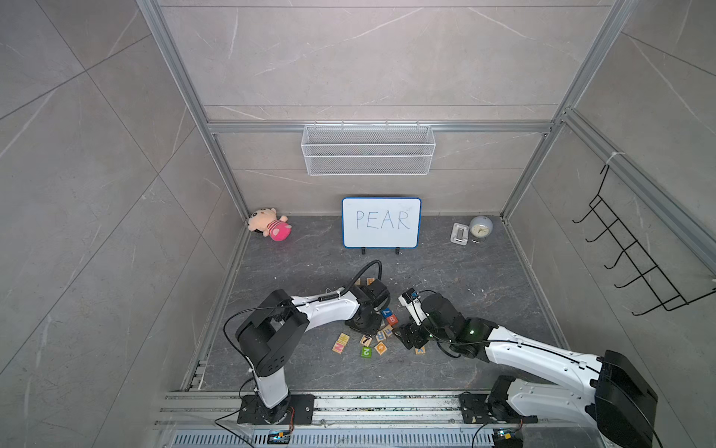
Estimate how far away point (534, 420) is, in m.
0.734
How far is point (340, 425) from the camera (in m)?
0.735
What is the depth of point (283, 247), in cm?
112.4
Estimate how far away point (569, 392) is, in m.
0.525
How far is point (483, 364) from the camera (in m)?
0.834
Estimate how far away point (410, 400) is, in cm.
77.3
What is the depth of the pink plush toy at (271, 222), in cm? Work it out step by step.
Edge pixels: (250, 213), (292, 232)
Actual size ≈ 19.0 cm
Size in pixels = √((292 - 250)² + (232 - 213)²) = 46 px
Focal length ≈ 270 px
Distance from the camera = focal length × actual size / size in pixels = 270 × 19.0 / 46 = 111.5 cm
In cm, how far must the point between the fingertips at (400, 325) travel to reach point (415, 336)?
10.6
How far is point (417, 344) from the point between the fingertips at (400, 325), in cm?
11.0
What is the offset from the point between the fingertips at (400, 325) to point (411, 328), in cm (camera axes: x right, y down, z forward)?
1.5, -2.5, -10.6
